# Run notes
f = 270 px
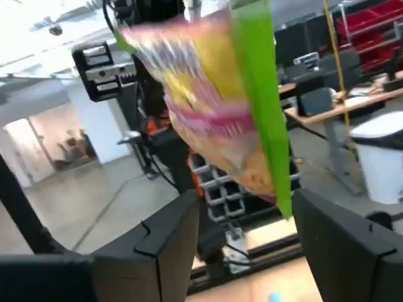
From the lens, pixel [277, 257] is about 2.2 ft away.
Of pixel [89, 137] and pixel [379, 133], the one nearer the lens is pixel [379, 133].
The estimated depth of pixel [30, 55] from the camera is 14.8 ft.
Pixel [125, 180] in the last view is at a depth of 16.7 ft.
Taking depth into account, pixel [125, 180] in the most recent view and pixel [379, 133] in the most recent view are 13.9 ft apart.
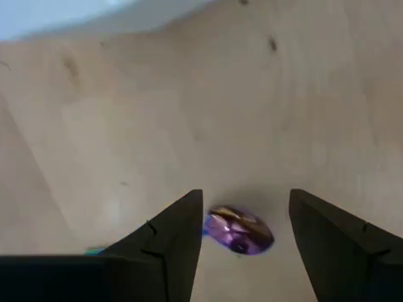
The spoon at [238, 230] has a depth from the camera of 0.5 ft.
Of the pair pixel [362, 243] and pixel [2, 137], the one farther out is pixel [2, 137].
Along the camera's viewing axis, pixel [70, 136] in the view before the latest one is 16.1 ft out.
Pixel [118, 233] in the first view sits 10.4 ft from the camera.
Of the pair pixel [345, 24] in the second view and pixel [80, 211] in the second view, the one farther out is pixel [80, 211] in the second view.
